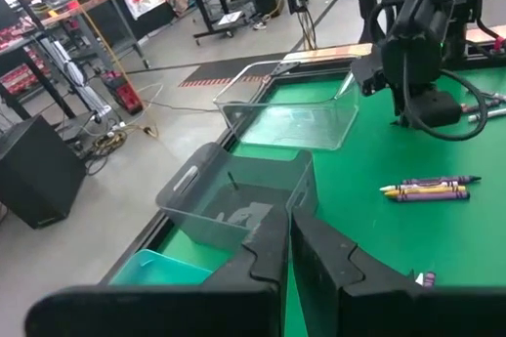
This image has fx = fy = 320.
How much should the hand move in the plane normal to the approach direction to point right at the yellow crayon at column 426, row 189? 19.6 centimeters right, 11.0 centimeters down.
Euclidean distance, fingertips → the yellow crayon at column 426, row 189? 34.7 centimeters.
